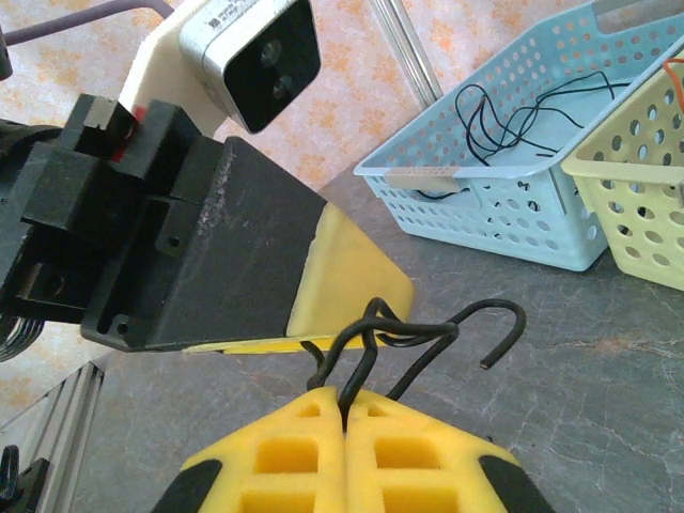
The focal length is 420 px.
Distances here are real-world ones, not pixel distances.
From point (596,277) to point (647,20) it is 11.6 inches.
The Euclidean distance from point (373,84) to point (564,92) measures 14.1 inches.
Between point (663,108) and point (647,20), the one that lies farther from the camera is point (647,20).
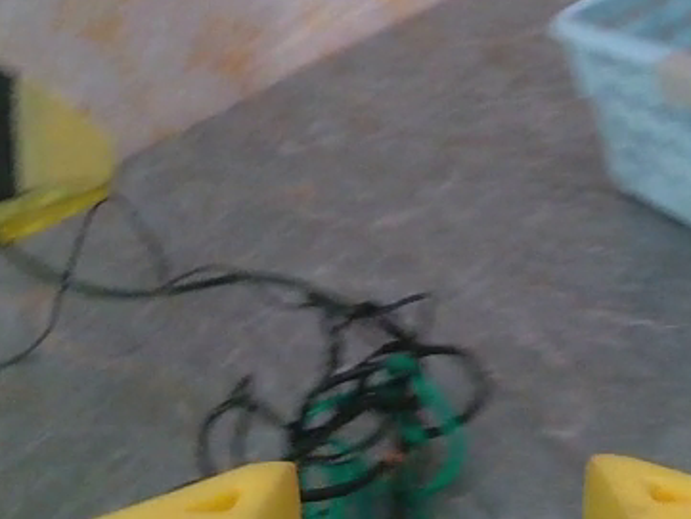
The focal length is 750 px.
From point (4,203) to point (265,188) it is 9.0 inches.
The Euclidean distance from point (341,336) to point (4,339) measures 8.0 inches.
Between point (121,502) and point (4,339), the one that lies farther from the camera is point (4,339).
